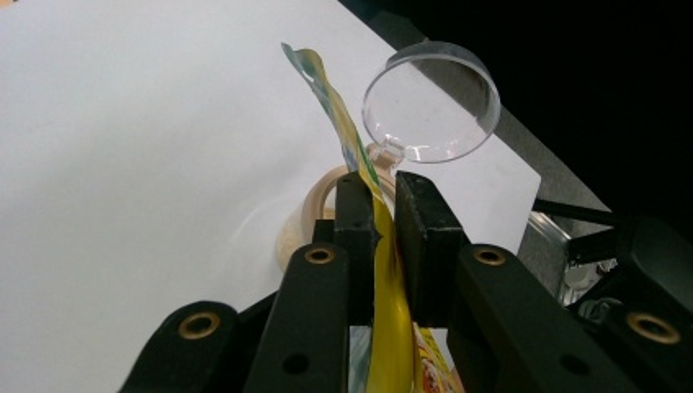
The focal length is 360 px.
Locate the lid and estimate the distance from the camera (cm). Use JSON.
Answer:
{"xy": [430, 102], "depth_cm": 21.4}

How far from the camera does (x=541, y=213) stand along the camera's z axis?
150.6 cm

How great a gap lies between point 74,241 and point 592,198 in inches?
69.64

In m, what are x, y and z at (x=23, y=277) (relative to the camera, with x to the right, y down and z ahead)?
(-0.205, 0.051, 0.224)

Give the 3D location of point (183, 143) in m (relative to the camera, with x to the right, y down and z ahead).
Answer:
(-0.136, -0.045, 0.295)

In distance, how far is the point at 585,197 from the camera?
153.1 cm

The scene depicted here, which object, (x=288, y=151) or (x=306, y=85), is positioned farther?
(x=306, y=85)

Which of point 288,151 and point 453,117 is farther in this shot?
point 288,151

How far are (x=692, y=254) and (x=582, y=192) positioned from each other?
1340 mm

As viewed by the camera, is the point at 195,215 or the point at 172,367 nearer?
the point at 172,367

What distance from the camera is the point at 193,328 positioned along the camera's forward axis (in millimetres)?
60

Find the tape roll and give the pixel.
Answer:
(316, 213)

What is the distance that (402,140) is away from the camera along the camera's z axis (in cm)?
23.6

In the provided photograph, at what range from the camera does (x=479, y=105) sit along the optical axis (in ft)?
0.668

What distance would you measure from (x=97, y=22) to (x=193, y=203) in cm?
18.0

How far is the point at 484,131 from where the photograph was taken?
212 millimetres

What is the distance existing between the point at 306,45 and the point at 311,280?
0.367 m

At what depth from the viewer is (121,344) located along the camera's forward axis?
23.3 cm

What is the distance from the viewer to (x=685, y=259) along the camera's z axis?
0.363m
